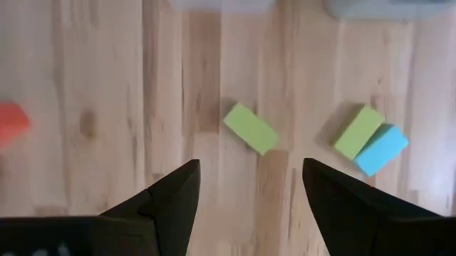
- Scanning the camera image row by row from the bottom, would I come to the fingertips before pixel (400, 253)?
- no
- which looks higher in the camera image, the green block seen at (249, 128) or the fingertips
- the green block seen at (249, 128)
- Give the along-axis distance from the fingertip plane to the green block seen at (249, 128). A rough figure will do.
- approximately 0.15 meters
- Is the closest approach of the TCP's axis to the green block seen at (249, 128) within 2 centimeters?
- no
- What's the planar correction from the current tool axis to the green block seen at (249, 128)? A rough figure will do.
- 0.01 meters to the right and 0.04 meters down
